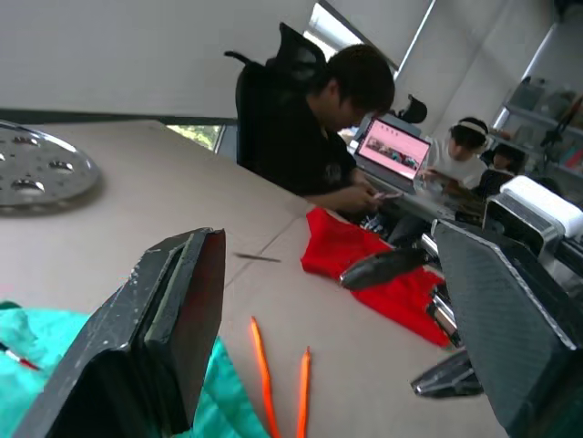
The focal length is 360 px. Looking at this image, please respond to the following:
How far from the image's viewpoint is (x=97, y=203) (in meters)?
0.422

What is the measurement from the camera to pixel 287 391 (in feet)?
0.951

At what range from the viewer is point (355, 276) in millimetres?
216

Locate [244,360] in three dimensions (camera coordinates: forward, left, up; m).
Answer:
(0.301, 0.041, -0.121)

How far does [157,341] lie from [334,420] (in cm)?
27.3

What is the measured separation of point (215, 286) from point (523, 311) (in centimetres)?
6.5

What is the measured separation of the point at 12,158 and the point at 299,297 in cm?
37.0

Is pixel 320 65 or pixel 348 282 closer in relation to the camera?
pixel 348 282

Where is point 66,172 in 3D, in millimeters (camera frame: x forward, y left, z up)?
(434, 277, 55)

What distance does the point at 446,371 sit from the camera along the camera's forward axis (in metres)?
0.181

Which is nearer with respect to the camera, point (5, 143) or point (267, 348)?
point (267, 348)

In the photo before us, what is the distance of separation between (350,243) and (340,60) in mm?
598

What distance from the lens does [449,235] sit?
9.4 cm

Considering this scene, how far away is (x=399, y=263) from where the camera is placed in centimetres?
22.7

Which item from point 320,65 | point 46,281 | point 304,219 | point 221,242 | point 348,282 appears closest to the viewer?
point 221,242

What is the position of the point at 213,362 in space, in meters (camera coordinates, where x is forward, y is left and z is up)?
(0.269, 0.060, -0.110)

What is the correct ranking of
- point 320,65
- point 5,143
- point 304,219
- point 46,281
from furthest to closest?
point 320,65 → point 304,219 → point 5,143 → point 46,281

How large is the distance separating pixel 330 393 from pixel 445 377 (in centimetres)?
15.3

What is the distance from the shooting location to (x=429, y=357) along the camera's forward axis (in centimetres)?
41.3

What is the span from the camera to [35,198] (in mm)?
364

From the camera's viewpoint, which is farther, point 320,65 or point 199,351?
point 320,65

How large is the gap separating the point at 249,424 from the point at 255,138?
78.7 centimetres

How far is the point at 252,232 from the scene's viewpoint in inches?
20.17
